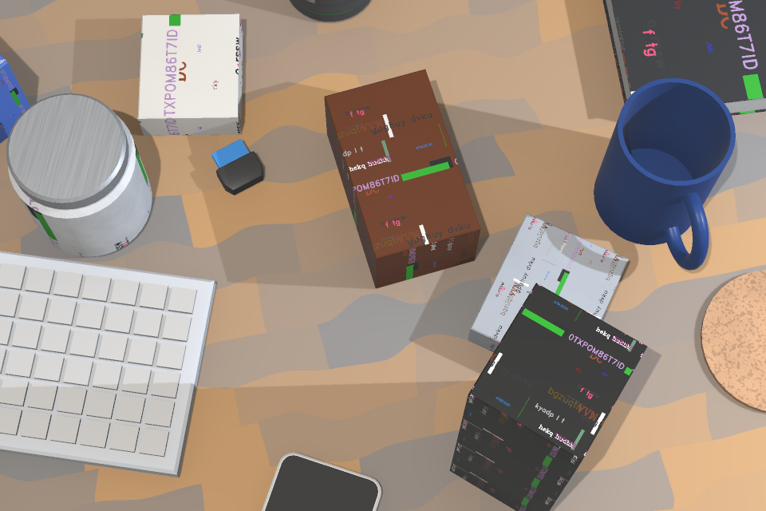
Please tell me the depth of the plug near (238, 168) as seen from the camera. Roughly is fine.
991 mm.

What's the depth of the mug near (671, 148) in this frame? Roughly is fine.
996 mm.

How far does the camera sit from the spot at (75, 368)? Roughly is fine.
939 mm.

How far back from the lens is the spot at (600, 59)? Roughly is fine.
1033 mm.

